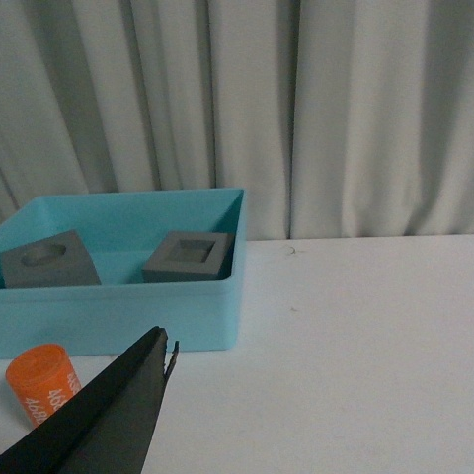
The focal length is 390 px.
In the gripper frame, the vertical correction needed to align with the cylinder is 0.19 metres down.
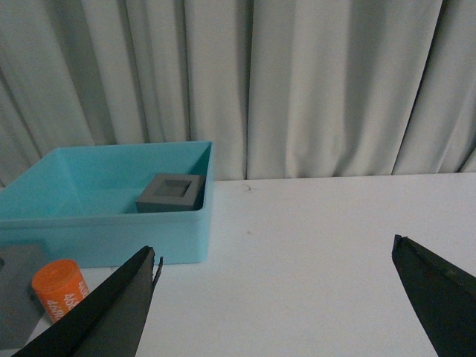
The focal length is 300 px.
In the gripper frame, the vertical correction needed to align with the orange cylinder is 0.19 metres down.
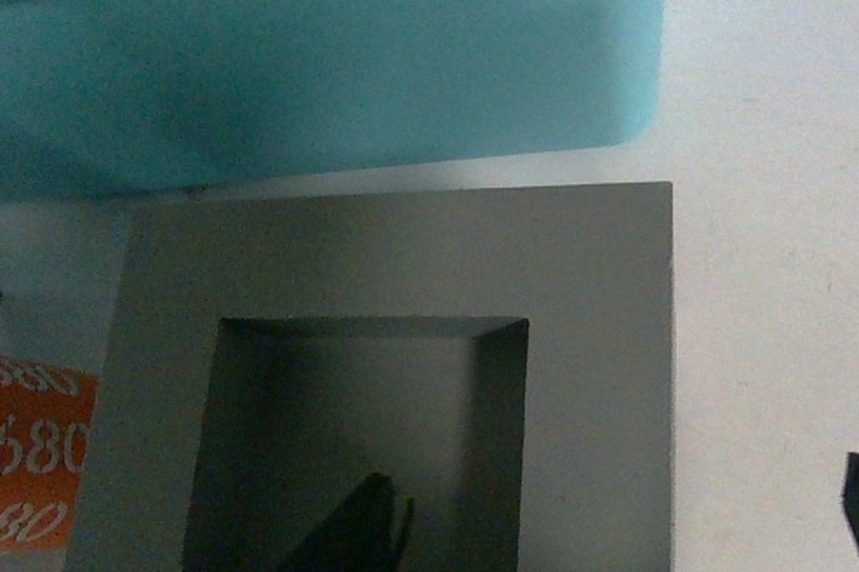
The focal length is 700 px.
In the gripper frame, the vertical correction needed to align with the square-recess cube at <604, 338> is 0.02 metres up.
